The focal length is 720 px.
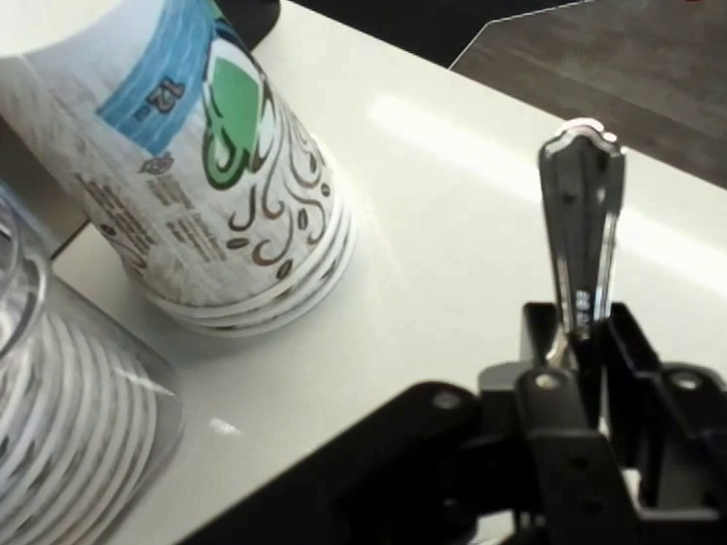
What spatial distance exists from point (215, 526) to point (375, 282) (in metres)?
0.189

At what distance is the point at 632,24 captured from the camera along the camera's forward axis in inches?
56.33

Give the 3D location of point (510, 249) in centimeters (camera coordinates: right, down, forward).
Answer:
(5.7, -0.9, 27.2)

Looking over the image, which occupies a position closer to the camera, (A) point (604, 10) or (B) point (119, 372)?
(B) point (119, 372)

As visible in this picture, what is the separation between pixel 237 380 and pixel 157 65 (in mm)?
128

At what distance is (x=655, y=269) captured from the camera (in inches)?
10.02

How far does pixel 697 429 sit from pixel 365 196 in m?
0.208

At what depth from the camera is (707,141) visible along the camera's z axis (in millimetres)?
1265

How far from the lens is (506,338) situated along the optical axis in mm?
256

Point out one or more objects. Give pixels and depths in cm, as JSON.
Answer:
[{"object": "spoon", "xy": [584, 219], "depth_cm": 15.9}]

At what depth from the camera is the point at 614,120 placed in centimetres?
133.4

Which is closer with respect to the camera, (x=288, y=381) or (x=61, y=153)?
(x=61, y=153)

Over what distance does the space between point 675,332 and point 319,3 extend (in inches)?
62.05

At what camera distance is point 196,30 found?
0.194 meters

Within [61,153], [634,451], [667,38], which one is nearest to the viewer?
[634,451]

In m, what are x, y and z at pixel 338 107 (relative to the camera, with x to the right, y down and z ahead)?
(-0.011, -0.074, 0.325)

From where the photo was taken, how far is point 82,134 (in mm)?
192

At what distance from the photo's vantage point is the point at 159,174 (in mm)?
207
